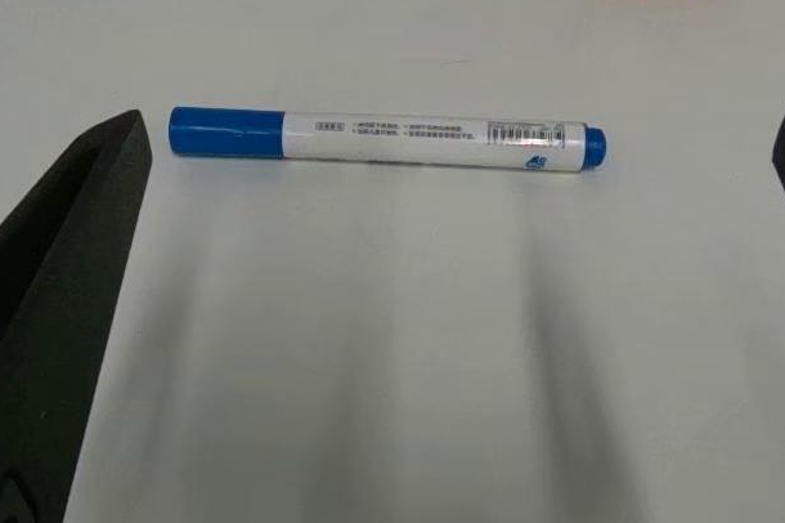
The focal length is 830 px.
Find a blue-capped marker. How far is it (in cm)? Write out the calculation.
Location: (212, 132)
Edge pixels: (169, 129), (604, 148)
Span in pixels = √((604 - 169)² + (148 - 129)²) = 435 px
Actual span ≈ 14.3 cm
Distance = focal length · actual span / span in pixels = 830 · 14.3 / 435 = 27.3 cm
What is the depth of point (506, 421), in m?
0.208
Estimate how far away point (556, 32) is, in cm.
34.6
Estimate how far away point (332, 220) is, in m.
0.260
